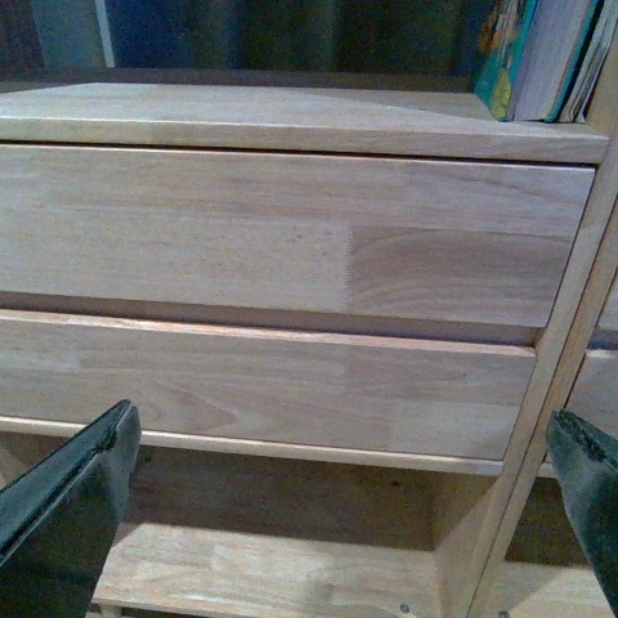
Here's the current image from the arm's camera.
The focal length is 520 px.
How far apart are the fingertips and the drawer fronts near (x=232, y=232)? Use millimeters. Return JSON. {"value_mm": 319}
